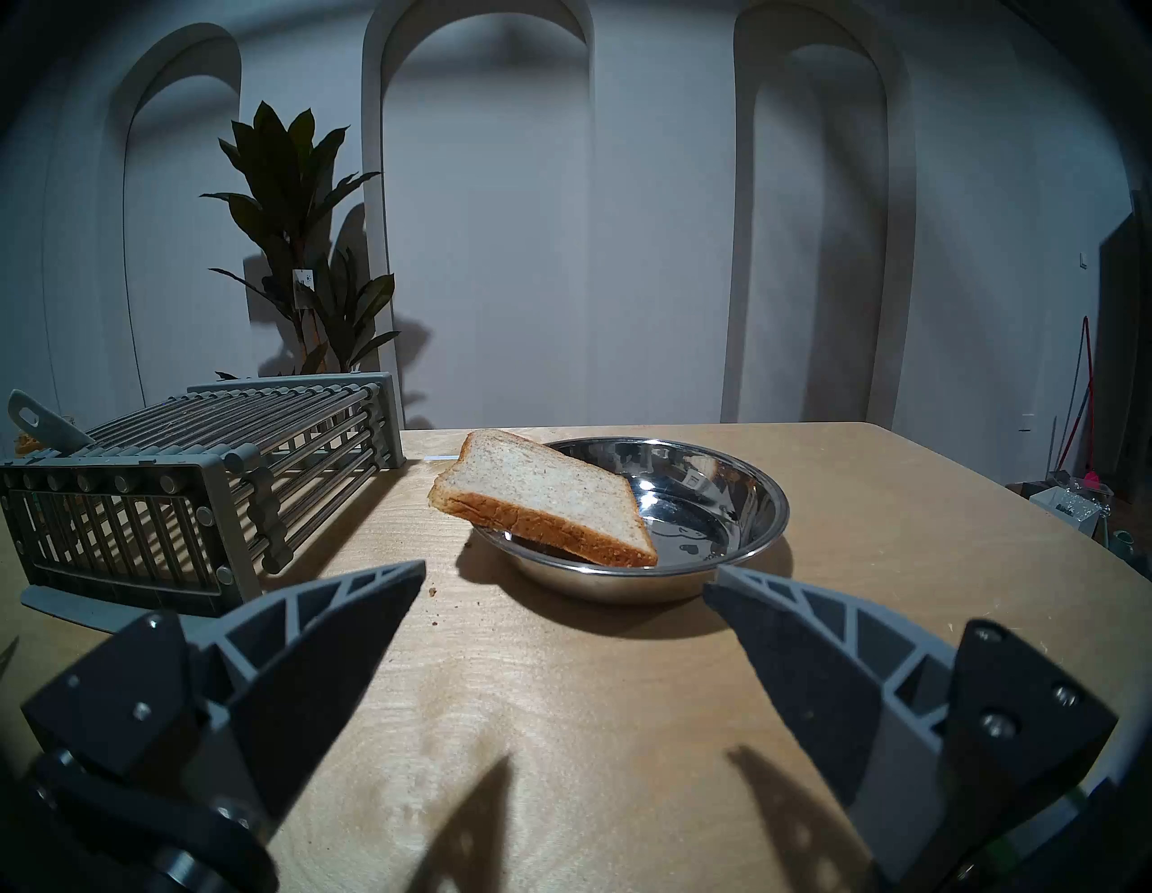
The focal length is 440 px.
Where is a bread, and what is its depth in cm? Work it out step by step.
Location: (550, 488)
Edges: (452, 465), (646, 529)
Size in the image = √((646 − 452)² + (529 − 465)²) = 204 px
True size ≈ 12.6 cm
Depth = focal length × true size / size in the image = 440 × 12.6 / 204 = 27.2 cm
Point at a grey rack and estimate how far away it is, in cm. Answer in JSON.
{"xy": [194, 488], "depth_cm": 18.1}
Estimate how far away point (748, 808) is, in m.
0.124
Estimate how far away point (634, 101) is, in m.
1.351
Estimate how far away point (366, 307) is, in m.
1.456
